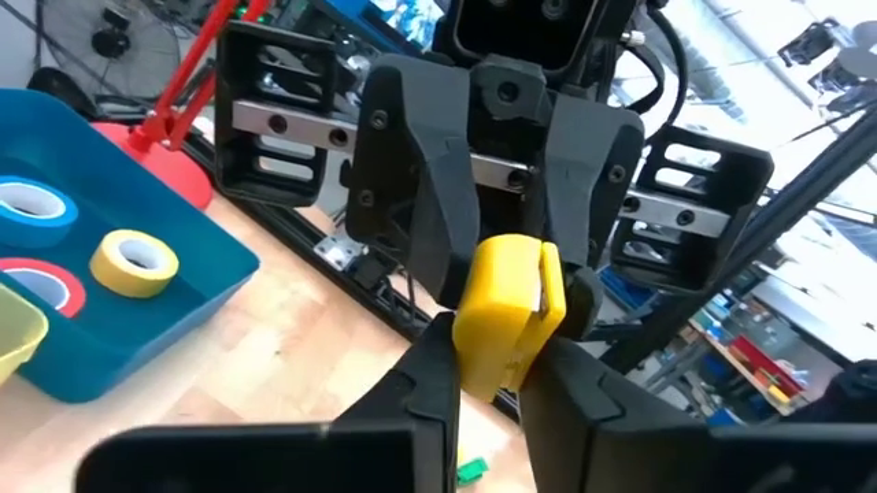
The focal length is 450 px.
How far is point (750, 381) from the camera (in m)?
3.608
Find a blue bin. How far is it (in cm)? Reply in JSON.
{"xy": [99, 344], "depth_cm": 26.8}
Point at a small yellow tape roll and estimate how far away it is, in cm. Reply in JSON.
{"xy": [134, 262], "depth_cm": 38.6}
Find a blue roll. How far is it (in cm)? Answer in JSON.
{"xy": [37, 211], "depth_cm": 35.4}
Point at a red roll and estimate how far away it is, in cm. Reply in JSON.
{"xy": [50, 281], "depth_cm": 31.4}
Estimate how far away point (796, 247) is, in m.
4.019
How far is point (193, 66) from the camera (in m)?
0.473
